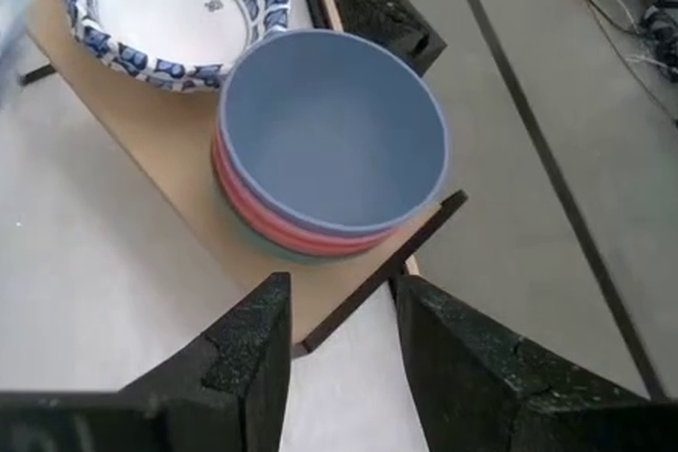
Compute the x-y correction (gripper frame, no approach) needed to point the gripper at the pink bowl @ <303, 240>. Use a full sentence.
To line the gripper up with the pink bowl @ <303, 240> in its own frame, it should move 1.1 centimetres left and 6.7 centimetres down.
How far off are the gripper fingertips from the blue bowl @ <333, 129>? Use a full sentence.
Distance from the claw tips to the blue bowl @ <333, 129> is estimated at 26.6 centimetres.
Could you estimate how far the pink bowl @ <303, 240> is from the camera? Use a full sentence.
From the viewpoint of this photo, the pink bowl @ <303, 240> is 30.0 centimetres away.
